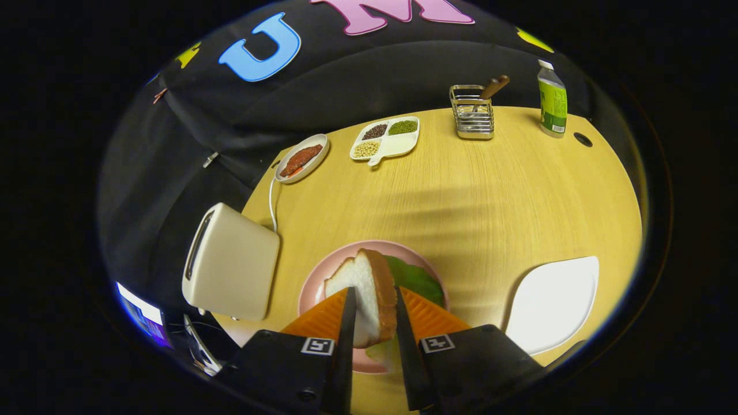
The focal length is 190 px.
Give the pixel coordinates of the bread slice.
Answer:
(364, 294)

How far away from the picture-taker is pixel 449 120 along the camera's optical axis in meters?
0.38

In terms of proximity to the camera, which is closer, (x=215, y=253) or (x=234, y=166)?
(x=215, y=253)

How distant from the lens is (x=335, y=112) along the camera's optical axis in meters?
0.55

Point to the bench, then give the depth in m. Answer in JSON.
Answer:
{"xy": [490, 196], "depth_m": 0.235}

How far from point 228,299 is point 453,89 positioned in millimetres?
613

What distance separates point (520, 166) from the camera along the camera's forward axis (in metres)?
0.23

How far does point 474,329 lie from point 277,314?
1.080 feet

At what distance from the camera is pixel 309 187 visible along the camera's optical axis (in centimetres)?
45.3

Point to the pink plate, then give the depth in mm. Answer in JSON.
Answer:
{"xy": [314, 288], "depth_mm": 241}

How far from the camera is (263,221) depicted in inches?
18.50

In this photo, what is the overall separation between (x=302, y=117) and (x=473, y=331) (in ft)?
2.52

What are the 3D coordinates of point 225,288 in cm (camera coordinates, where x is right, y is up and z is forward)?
(-24.4, -13.7, 21.3)

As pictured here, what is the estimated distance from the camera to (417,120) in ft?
1.32

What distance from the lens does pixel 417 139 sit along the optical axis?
13.93 inches

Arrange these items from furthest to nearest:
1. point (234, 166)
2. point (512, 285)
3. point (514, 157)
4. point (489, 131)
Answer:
point (234, 166)
point (489, 131)
point (514, 157)
point (512, 285)

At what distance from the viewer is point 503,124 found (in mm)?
305

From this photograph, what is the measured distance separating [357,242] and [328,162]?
0.34 m

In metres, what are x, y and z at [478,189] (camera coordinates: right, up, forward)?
(0.155, 0.044, 0.250)

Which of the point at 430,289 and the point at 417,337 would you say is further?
the point at 430,289
